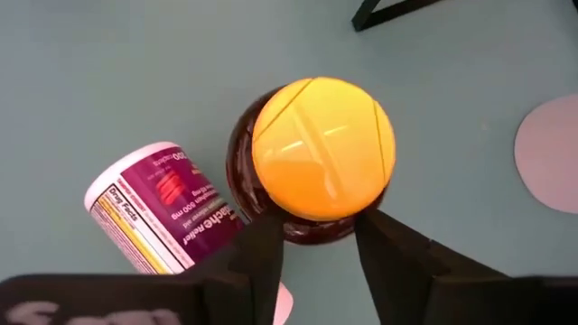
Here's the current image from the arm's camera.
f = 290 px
Q: Who's closer to the camera, pixel column 383, row 307 or the purple label near column 163, row 217?
A: pixel column 383, row 307
Q: Estimate the distance that separates pixel column 558, row 125 and the yellow cap near column 322, row 148.
A: 26.4 cm
Q: What is the depth value of pixel column 213, row 202?
A: 17.2 cm
Q: Q: distance between the purple label near column 163, row 217 and pixel column 213, row 202?
A: 2.9 cm
